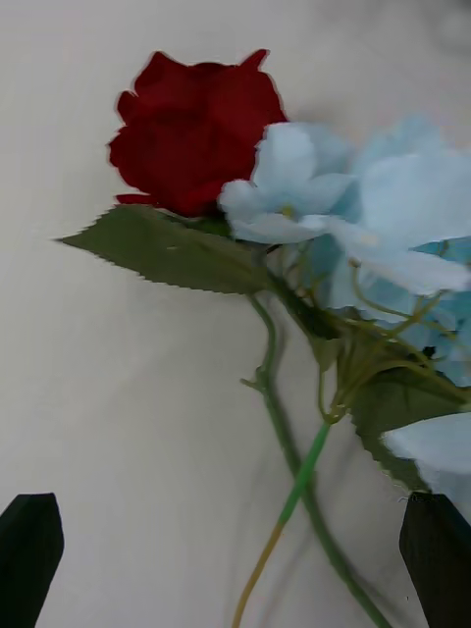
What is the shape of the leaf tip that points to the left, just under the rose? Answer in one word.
Pointed
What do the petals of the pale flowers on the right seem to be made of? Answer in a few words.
Thin fabric, like artificial flowers
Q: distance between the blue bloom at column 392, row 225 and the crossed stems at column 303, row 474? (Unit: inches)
Approx. 5.4 inches
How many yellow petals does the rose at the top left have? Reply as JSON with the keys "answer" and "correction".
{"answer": null, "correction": "The rose has no yellow petals; it is red."}
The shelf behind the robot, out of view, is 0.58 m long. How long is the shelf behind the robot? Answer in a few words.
0.58 m
